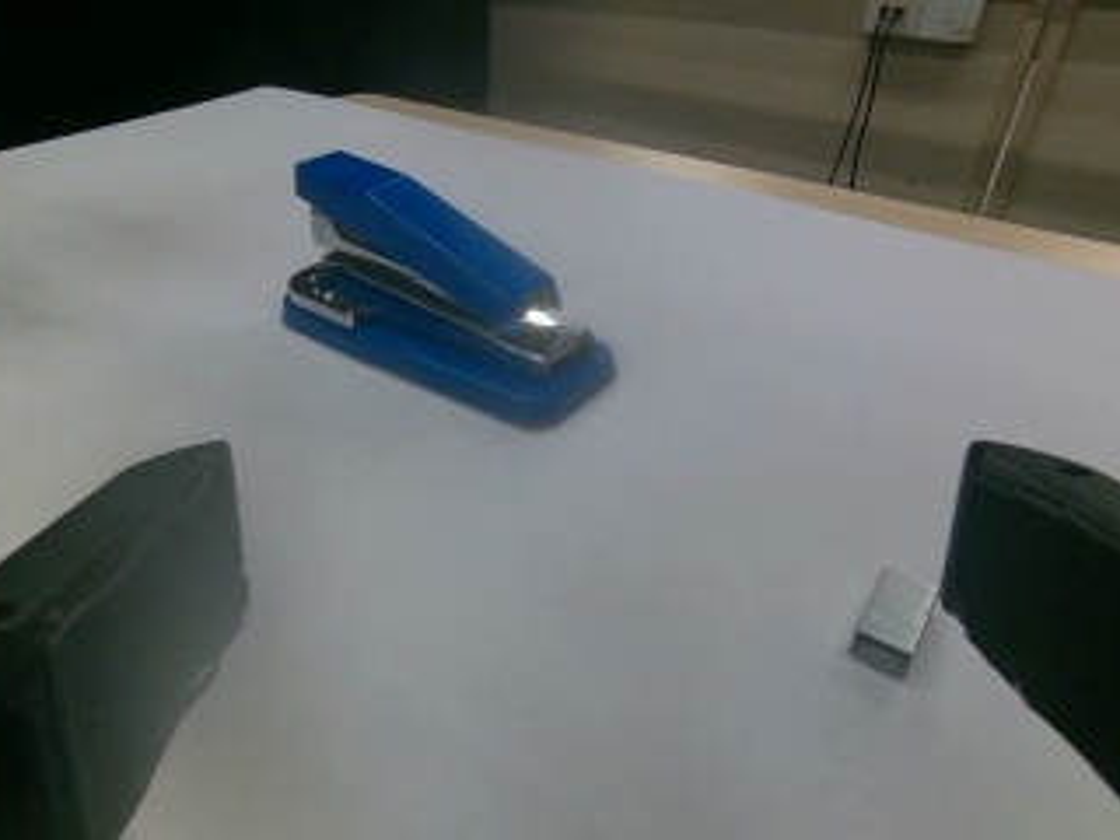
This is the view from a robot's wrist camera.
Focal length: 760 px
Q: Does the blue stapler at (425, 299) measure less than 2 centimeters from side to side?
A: Nope.
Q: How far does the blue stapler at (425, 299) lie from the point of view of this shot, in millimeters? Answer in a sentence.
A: In this image, the depth of the blue stapler at (425, 299) is roughly 270 millimeters.
